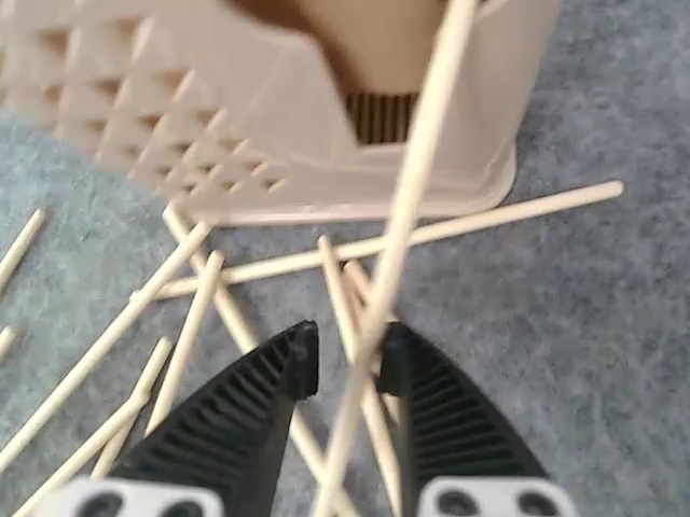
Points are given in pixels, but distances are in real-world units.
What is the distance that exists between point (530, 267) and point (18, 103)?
16.0cm

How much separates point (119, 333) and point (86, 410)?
0.109 ft

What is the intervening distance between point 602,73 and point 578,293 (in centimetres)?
8.7

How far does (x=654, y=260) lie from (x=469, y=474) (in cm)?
12.6

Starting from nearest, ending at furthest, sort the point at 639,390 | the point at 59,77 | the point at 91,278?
the point at 59,77, the point at 639,390, the point at 91,278

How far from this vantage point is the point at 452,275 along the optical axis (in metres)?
0.182

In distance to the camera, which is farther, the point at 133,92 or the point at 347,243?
the point at 347,243

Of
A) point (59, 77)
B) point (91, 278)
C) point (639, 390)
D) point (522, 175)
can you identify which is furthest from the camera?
point (91, 278)

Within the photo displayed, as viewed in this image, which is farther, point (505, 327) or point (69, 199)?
point (69, 199)

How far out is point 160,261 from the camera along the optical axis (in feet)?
0.682

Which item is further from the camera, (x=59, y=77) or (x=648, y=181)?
(x=648, y=181)

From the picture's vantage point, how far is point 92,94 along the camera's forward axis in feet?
0.363

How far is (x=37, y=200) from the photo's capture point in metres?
0.229

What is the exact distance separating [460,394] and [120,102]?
0.334ft

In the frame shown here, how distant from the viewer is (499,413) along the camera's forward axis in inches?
3.83

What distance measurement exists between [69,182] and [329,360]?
151 mm

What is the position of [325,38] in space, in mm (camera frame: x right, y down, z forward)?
(-6, -44, 98)

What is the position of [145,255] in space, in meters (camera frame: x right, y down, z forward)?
(-0.091, -0.001, 0.210)

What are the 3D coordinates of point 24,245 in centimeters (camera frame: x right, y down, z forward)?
(-15.1, -0.6, 22.2)

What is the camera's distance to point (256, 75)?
104mm

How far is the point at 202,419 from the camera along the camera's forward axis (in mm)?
93

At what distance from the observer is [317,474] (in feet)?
0.564

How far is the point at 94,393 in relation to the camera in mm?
199
